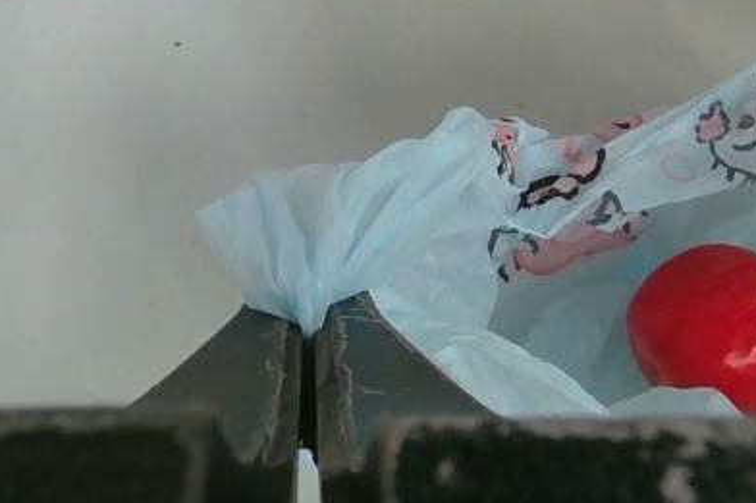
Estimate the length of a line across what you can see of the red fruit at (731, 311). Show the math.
Real span ≈ 6.4 cm
Edge pixels: (708, 386), (751, 251)
Span in the image = sqrt((751 - 708)^2 + (386 - 251)^2) = 142 px
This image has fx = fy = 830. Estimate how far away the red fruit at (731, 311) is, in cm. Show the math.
Depth = focal length * real span / span in the image = 830 * 6.4 / 142 = 37.4 cm
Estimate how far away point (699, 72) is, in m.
0.545
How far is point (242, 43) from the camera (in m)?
0.612
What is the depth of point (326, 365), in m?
0.094
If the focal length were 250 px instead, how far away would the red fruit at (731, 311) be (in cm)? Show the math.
Depth = focal length * real span / span in the image = 250 * 6.4 / 142 = 11.3 cm
